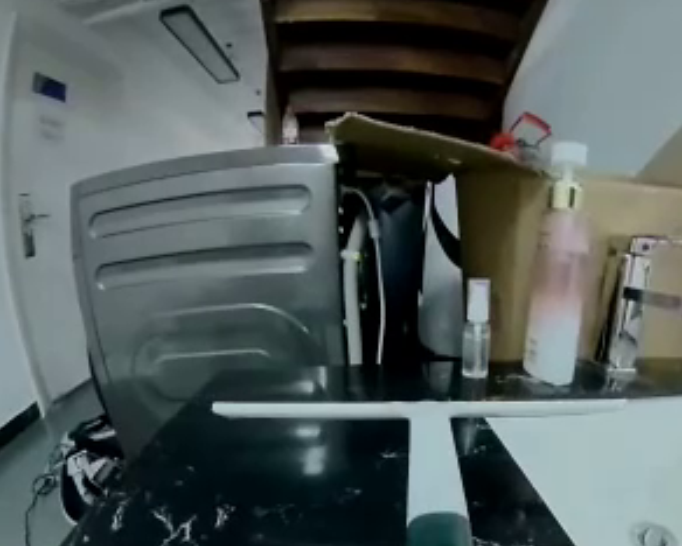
1. How far into the scene is the grey appliance seen at column 209, row 313, counting from the camera?
1: 1.11 m
2: 1.92 m
3: 0.64 m
4: 3.33 m
3
2. depth check: the point at column 274, row 437 vs the tap seen at column 627, row 313, which is farther
1: the point at column 274, row 437
2: the tap seen at column 627, row 313
2
3. Please tell me whether the point at column 246, row 243 or the point at column 662, row 509 is farther from the camera.
1: the point at column 246, row 243
2: the point at column 662, row 509
1
4. Along the viewing direction, how far away is the point at column 232, row 325?
1: 1.62 m
2: 0.64 m
3: 1.02 m
2
5. Please report the distance between the lens and the point at column 456, row 386.
1: 0.19 m
2: 1.05 m
3: 0.33 m
4: 0.59 m
3
6. Between the point at column 307, row 472 and the point at column 636, row 96, what's closest to the camera?
1: the point at column 636, row 96
2: the point at column 307, row 472
2
7. Could you work out the distance between the tap seen at column 627, row 313 and the point at column 456, row 386?
1: 0.23 m
2: 0.35 m
3: 0.10 m
4: 0.15 m
1
